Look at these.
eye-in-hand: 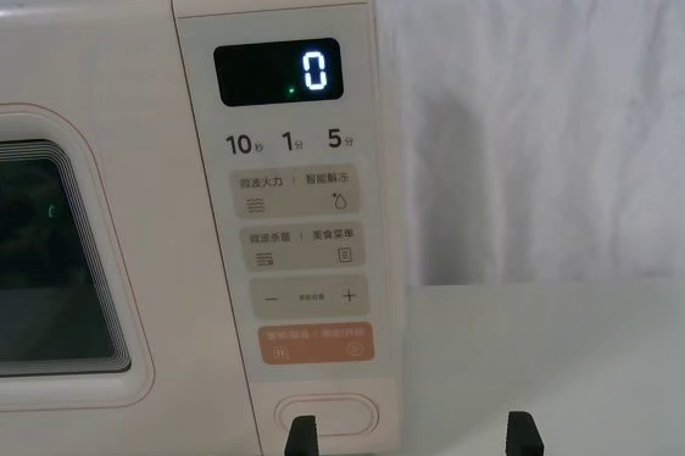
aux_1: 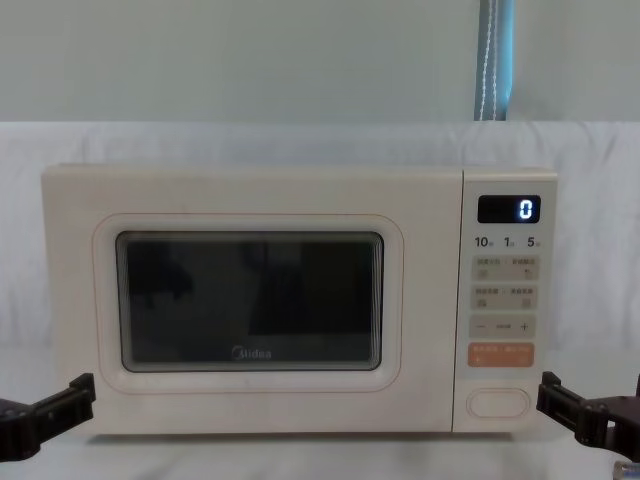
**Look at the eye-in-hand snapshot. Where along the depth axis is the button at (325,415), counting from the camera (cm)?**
Depth: 26.6 cm.

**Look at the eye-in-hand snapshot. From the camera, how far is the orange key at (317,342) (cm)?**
Estimated at 24.8 cm.

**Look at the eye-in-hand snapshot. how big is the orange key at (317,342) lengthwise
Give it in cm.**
5.9 cm end to end.

